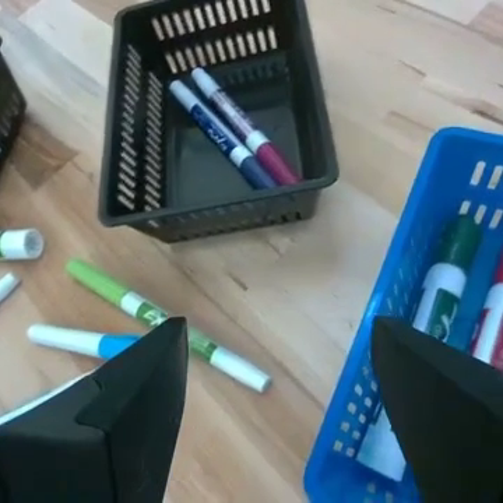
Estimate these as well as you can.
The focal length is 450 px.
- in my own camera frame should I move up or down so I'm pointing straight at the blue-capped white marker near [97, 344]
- Direction: down.
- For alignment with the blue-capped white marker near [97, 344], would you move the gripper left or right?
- For the blue-capped white marker near [97, 344], it's left.
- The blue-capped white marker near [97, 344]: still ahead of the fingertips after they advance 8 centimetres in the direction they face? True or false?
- true
